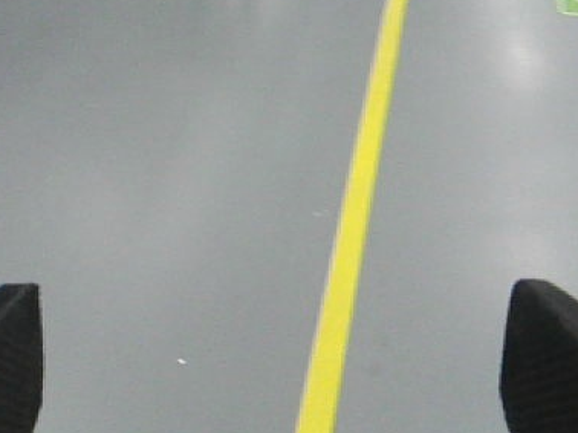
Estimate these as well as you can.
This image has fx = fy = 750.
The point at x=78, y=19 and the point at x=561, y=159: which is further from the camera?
The point at x=78, y=19.

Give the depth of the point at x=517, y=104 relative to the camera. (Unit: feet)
6.3 feet.

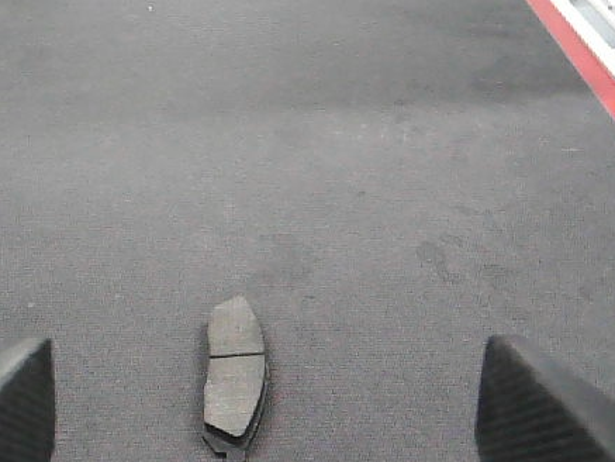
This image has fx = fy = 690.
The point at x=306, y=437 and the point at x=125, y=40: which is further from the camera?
The point at x=125, y=40.

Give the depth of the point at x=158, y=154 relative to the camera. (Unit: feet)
2.0 feet.

